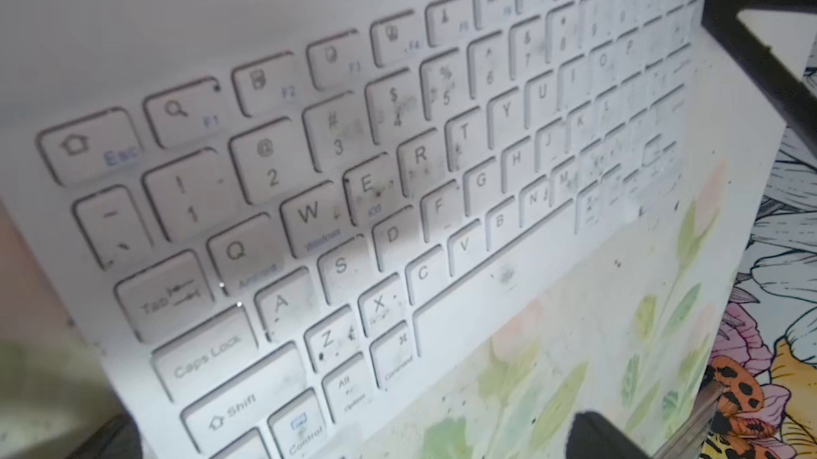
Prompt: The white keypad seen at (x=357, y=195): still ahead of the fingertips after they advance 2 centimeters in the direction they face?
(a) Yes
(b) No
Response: a

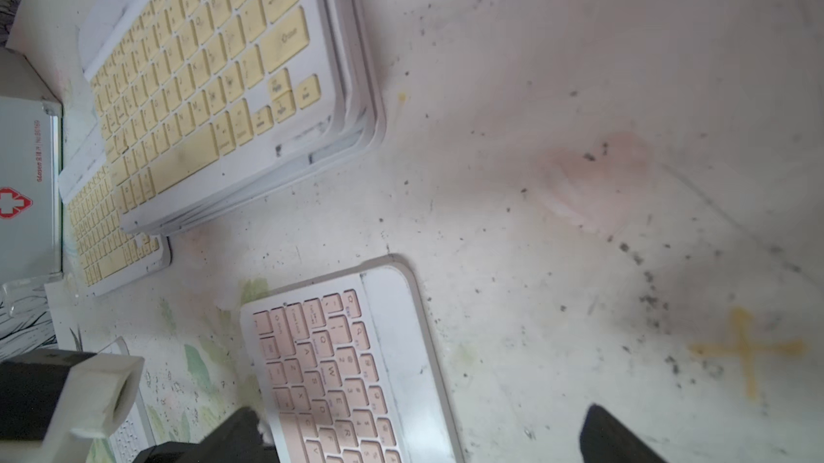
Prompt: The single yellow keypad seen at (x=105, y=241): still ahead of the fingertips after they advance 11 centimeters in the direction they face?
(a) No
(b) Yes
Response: b

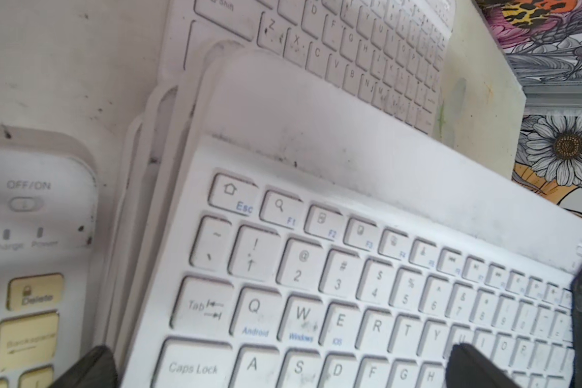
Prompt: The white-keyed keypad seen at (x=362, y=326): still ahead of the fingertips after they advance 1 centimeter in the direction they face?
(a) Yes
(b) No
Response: a

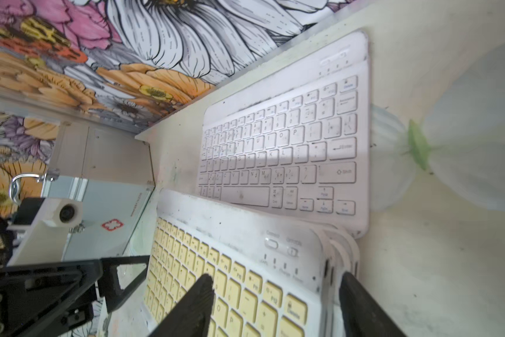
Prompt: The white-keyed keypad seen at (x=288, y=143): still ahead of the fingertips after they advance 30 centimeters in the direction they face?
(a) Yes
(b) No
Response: b

